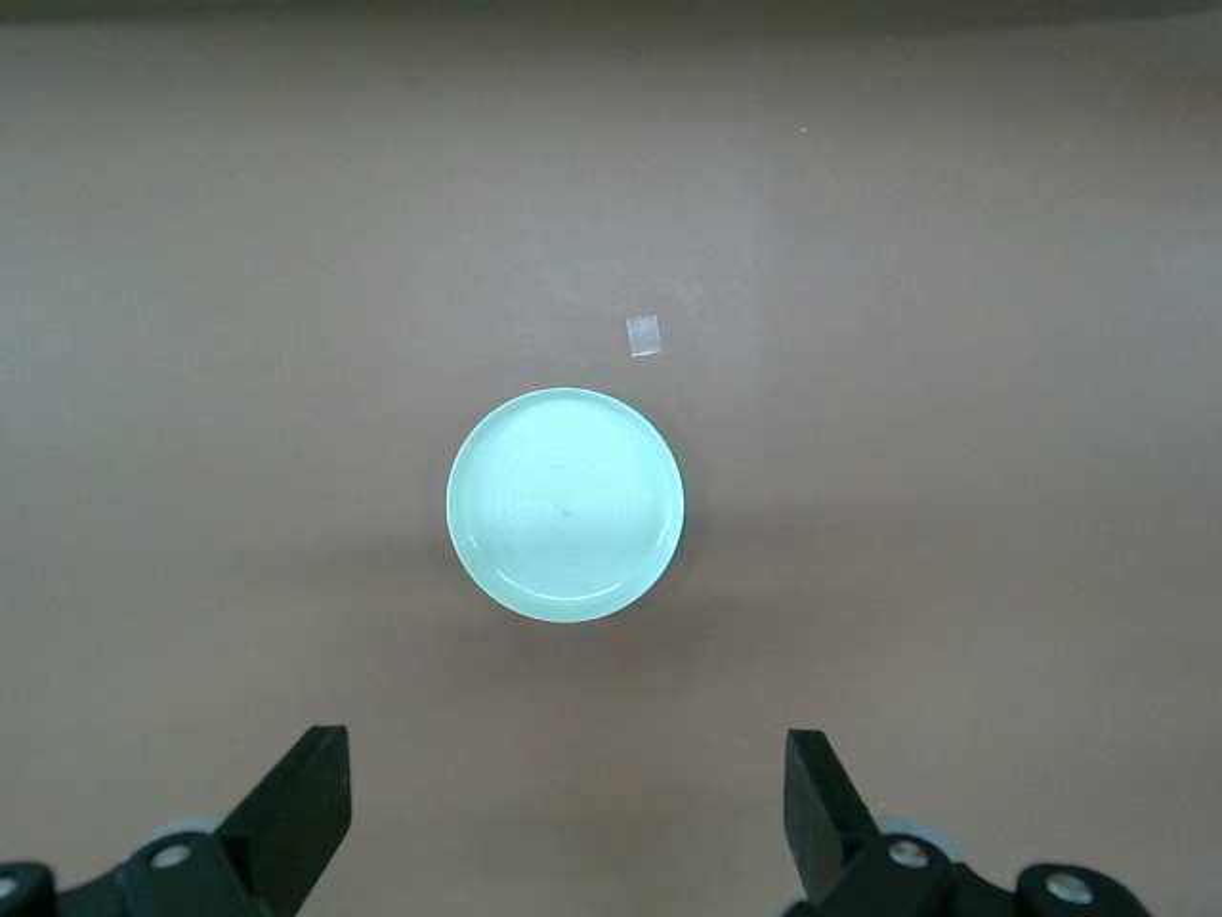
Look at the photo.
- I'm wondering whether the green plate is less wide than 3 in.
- no
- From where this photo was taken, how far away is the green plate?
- Its depth is about 23 in.
